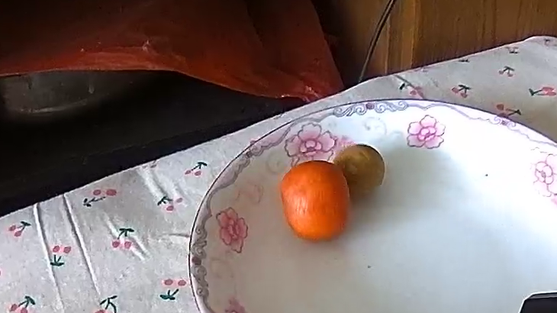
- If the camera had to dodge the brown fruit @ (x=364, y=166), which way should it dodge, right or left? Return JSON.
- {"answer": "left"}
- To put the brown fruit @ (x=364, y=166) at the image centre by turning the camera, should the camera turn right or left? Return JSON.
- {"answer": "right"}
